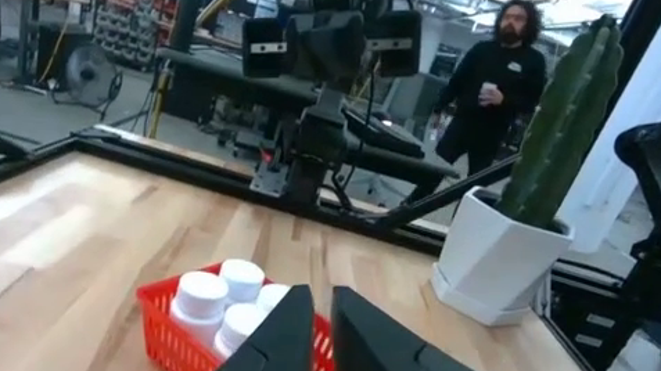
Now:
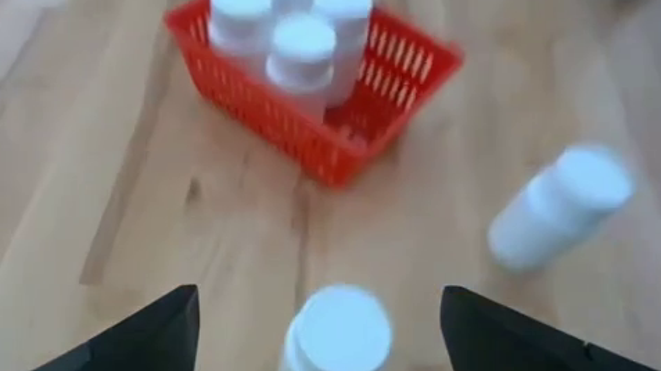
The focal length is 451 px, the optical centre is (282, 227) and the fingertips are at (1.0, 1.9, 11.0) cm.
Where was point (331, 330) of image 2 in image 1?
out of view
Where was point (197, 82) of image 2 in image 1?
[149, 346]
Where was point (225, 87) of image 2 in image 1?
[174, 352]
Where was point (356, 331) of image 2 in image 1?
out of view
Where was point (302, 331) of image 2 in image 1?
out of view
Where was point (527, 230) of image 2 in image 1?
out of view
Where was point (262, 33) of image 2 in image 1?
[216, 313]
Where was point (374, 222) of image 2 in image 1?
out of view
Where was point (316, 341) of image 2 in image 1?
out of view
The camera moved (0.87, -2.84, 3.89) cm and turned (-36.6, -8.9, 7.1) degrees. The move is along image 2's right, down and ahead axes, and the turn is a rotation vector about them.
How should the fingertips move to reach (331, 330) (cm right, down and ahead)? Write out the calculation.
Match in image 1: out of view, so can't triangulate
Estimated depth ~ 16.6 cm
Right of the camera = (x - centre x) * depth / focal length = (331 - 282) * 16.6 / 451 = 1.8 cm
Down from the camera = (y - centre y) * depth / focal length = (330 - 227) * 16.6 / 451 = 3.8 cm
Offset = (right, down, depth) - fingertips = (1.8, 3.8, 16.6) - (1.0, 1.9, 11.0) = (0.8, 1.9, 5.6) cm
Between the fingers? no
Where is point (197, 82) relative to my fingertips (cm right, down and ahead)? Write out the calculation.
Match in image 1: (149, 346)
Lens distortion: small, but there's too little parallax to triangulate reliably
Estimated depth ~ 29.8 cm
Right of the camera = (x - centre x) * depth / focal length = (197 - 282) * 29.8 / 451 = -5.6 cm
Down from the camera = (y - centre y) * depth / focal length = (82 - 227) * 29.8 / 451 = -9.6 cm
Offset = (right, down, depth) - fingertips = (-5.6, -9.6, 29.8) - (1.0, 1.9, 11.0) = (-6.6, -11.5, 18.8) cm
Between the fingers? no
